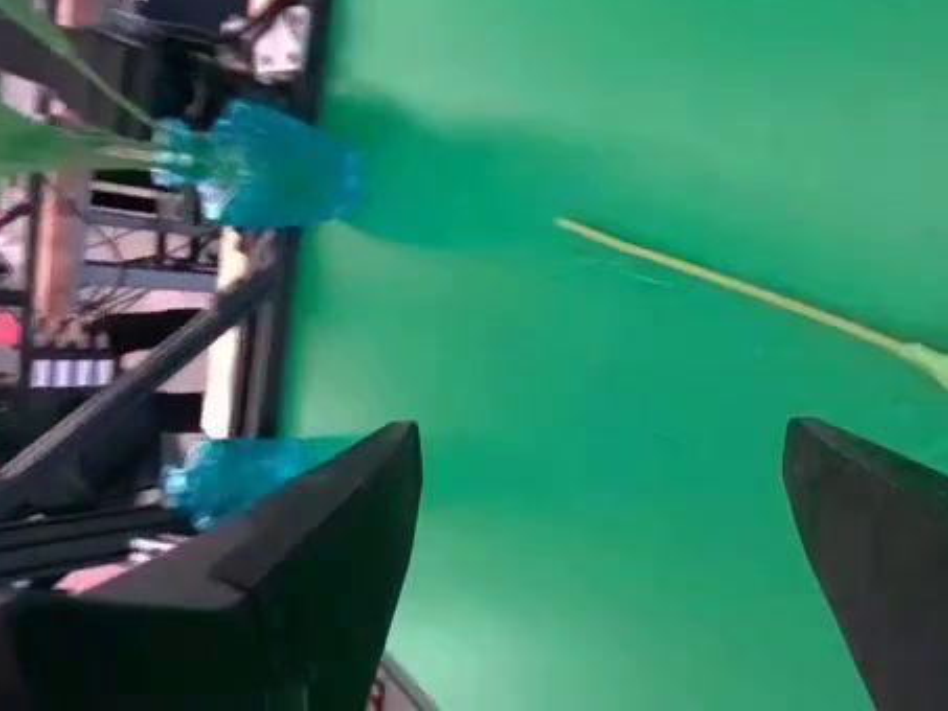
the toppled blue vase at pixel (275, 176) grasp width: 83mm
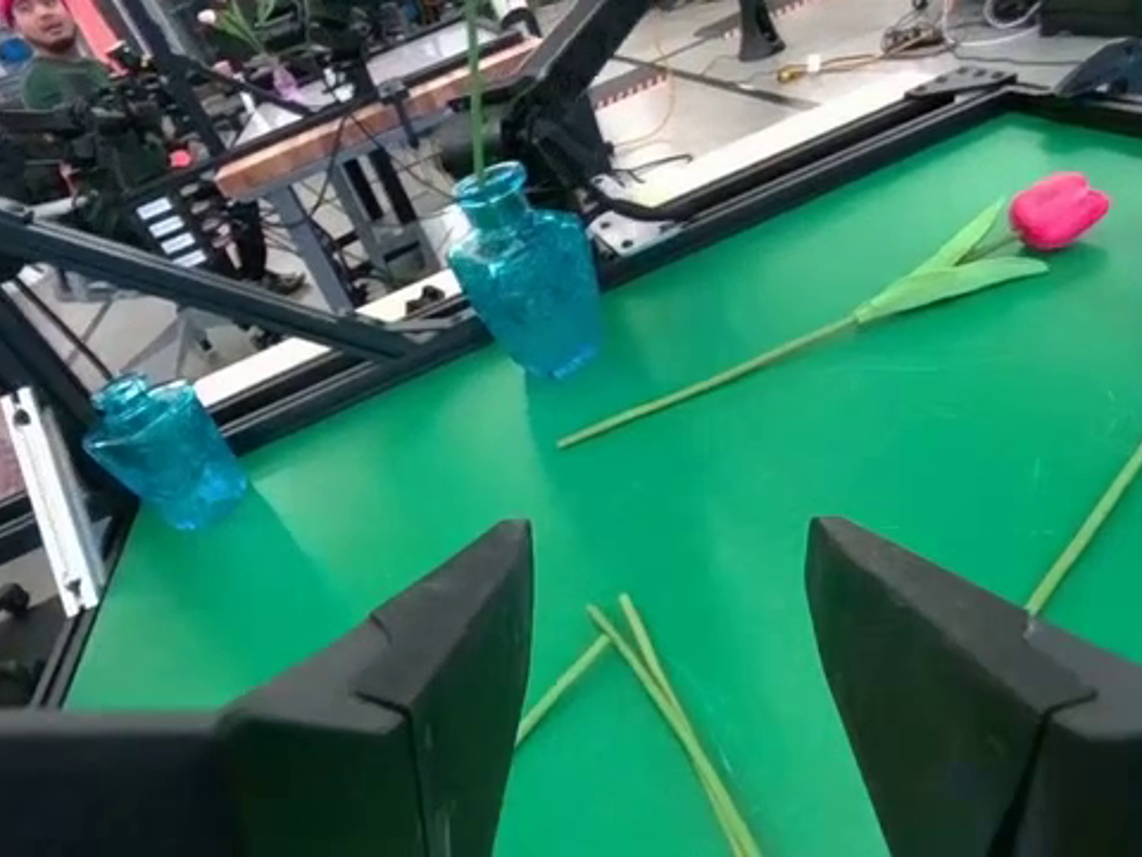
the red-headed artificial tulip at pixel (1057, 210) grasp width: 45mm
